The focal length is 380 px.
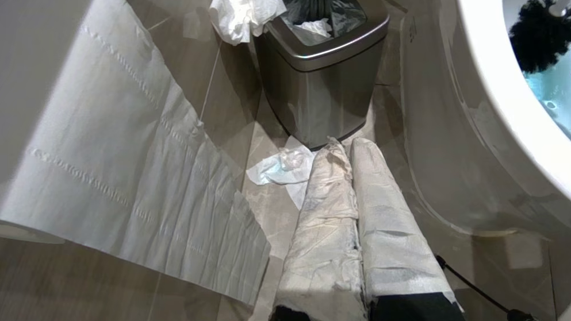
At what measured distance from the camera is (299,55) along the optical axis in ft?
1.793

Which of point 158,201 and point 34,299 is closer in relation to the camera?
point 158,201

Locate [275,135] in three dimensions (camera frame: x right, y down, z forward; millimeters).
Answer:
(-19, -56, 858)

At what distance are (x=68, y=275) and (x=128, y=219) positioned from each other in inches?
5.53

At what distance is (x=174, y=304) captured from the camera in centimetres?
50.0

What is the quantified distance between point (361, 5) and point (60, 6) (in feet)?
1.671

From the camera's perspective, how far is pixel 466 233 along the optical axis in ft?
2.456

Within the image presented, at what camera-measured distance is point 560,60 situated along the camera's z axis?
22.35 inches

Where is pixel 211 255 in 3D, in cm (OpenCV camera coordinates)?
(-6.6, 8.6, 34.6)

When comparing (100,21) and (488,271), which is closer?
(100,21)

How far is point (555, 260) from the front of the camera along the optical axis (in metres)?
0.724

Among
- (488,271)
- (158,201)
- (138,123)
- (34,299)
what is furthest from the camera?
(488,271)

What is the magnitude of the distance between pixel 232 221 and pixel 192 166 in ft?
0.436

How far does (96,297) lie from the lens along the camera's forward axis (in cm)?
33.6

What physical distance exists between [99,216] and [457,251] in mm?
724

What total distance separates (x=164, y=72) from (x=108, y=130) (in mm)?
50

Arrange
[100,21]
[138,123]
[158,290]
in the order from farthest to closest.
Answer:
[158,290], [138,123], [100,21]

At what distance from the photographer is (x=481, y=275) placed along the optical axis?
0.712 m

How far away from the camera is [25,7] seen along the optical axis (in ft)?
0.507

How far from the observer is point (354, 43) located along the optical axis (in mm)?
545

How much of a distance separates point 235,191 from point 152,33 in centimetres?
18.3

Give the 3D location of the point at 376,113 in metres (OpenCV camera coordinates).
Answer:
(0.217, -0.110, 0.873)

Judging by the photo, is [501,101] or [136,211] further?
[501,101]
